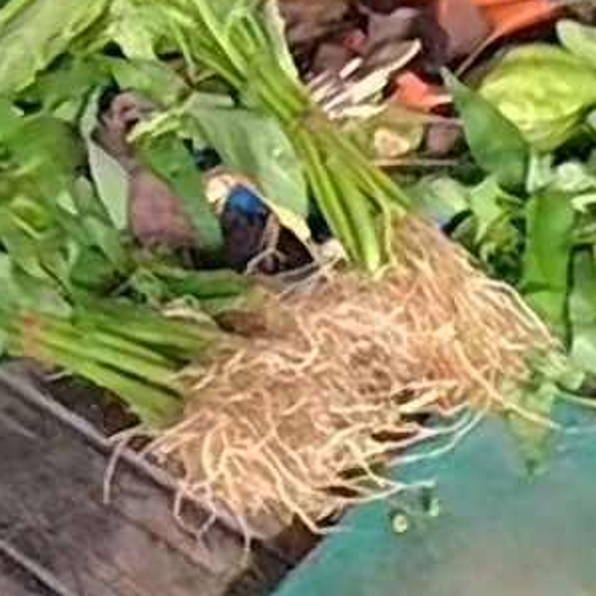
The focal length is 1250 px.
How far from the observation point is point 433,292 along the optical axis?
65.5 centimetres

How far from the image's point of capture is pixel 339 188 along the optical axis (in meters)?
0.689

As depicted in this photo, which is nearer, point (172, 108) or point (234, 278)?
point (234, 278)

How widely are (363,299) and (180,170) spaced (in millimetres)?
157

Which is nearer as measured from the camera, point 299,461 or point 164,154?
point 299,461

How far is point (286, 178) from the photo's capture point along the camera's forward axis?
0.706 metres

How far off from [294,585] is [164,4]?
0.368 meters

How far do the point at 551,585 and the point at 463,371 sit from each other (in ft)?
0.404

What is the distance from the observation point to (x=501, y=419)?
63.8 centimetres

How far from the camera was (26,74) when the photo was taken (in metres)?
0.692

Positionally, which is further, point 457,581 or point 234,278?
point 234,278

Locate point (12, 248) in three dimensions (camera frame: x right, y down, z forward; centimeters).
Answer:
(-14.9, -2.6, 64.8)

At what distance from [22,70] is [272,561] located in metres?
0.304

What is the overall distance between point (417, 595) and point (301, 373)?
11.3 cm

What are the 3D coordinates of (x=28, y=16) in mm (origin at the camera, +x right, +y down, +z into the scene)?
(-153, -160, 705)

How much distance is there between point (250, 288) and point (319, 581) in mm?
158

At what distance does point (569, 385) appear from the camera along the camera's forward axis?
66.0 cm

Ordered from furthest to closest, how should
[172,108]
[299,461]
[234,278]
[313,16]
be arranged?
[313,16], [172,108], [234,278], [299,461]

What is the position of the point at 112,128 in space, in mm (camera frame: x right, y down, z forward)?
(-105, -96, 708)

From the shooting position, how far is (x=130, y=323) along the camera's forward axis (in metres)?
0.620

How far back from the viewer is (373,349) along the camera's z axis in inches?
25.12

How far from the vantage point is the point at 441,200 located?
0.709 metres

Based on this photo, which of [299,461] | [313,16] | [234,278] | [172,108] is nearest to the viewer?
[299,461]
